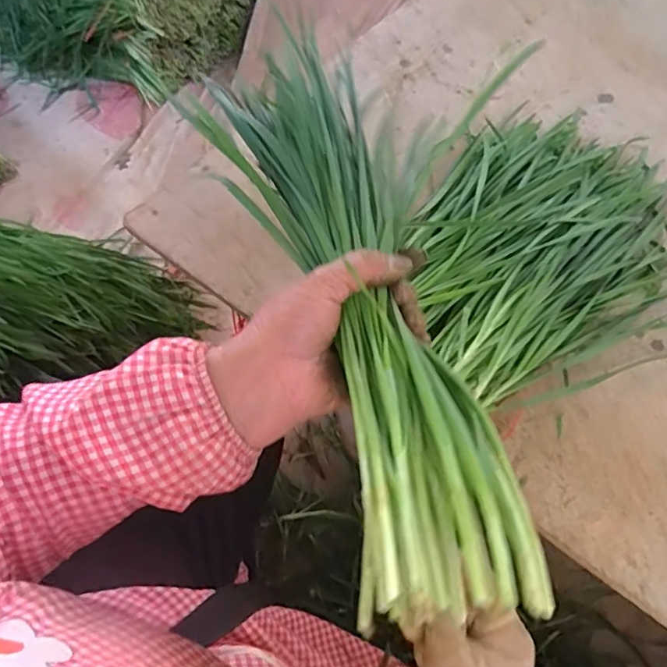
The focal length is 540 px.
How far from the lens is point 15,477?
0.868 ft

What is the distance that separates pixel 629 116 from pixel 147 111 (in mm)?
960

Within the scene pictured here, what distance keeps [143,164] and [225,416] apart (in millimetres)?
998

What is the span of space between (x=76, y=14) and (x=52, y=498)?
3.981 ft

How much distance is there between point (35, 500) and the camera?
0.876 feet

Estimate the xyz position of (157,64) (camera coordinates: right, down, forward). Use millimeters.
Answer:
(-387, -591, 1179)

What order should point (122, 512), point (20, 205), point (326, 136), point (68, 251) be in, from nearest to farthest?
1. point (122, 512)
2. point (326, 136)
3. point (68, 251)
4. point (20, 205)

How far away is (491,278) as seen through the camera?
1.498ft

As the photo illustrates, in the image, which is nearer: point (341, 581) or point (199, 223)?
point (199, 223)

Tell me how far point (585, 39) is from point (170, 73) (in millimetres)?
873

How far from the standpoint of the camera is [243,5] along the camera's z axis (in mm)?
1213

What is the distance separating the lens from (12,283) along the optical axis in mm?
673

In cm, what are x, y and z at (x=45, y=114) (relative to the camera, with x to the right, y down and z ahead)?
(-63.7, -48.5, 118.7)

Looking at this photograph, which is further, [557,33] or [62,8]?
[62,8]

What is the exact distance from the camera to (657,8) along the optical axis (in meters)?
0.775

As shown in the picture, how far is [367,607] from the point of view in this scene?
0.817 feet

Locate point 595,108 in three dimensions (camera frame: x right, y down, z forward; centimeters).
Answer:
(32.6, -27.9, 66.9)

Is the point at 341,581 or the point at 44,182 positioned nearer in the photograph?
the point at 341,581

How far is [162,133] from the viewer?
1148 mm

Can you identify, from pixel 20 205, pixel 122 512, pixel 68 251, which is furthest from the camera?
pixel 20 205

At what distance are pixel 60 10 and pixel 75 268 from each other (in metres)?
0.700

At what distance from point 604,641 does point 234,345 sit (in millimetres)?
721

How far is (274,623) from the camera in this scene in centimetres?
43.4
